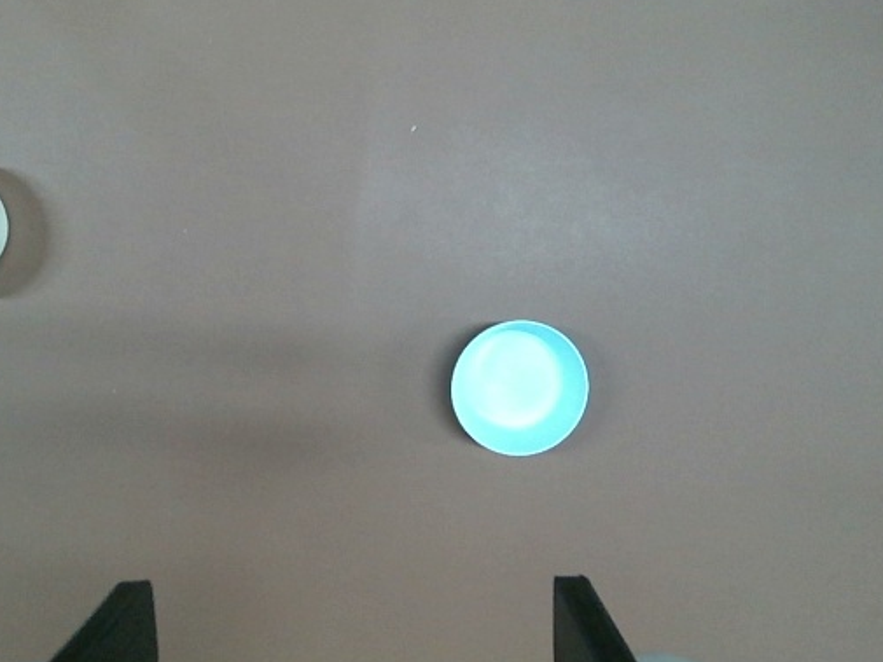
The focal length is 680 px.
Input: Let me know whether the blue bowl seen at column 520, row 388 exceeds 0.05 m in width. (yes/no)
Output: Yes.
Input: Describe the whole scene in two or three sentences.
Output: A light blue round bowl sits on a plain, brownish-gray surface. The edge of a pale round object shows at the left side, and two dark gripper fingers reach in from the bottom. The surface is otherwise mostly bare, with soft shadows and a faint sheen.
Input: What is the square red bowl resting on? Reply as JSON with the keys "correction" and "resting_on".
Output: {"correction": "The bowl is round and light blue, not square and red.", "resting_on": "a plain brownish-gray surface"}
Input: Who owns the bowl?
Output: Can't tell from the photo.
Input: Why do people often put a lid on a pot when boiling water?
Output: A lid keeps heat in, so the water boils sooner.
